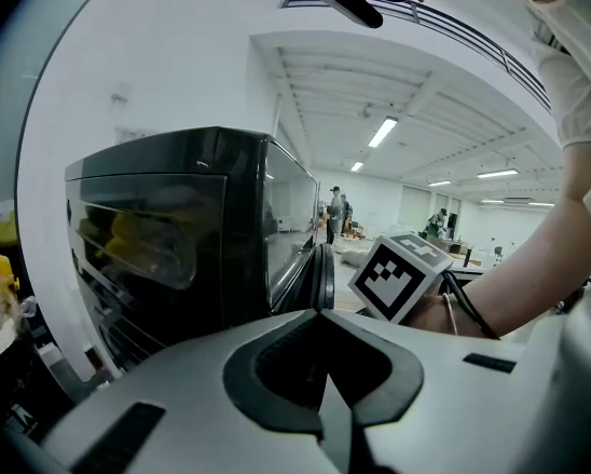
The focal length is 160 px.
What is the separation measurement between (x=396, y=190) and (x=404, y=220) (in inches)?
43.29

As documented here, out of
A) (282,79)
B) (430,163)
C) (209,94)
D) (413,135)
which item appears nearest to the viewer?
(209,94)

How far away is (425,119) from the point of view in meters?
2.015

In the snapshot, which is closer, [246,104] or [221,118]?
[221,118]

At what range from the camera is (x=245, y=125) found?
1.446m

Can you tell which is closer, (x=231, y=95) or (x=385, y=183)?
(x=231, y=95)

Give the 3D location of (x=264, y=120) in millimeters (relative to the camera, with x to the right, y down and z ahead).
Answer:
(-430, -1504, 1826)

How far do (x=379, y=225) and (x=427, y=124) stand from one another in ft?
11.159

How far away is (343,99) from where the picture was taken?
2317 mm

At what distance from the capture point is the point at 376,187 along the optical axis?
16.300 ft

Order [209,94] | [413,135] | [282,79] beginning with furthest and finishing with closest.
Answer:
[413,135] → [282,79] → [209,94]

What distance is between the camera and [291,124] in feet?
10.749

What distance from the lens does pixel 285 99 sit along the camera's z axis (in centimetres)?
242.7

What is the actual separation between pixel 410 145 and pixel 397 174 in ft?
5.369

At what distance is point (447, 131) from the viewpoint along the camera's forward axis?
2035 mm

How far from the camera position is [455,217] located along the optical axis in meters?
4.355

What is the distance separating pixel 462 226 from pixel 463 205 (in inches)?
31.12

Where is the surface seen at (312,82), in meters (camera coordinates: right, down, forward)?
(0.208, -2.509, 2.007)

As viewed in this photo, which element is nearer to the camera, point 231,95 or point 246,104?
point 231,95

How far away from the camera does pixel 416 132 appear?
256.5 centimetres

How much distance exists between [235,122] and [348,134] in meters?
3.662

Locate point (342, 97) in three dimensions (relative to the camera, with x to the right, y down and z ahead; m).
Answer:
(0.783, -2.495, 2.260)

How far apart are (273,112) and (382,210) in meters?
4.514
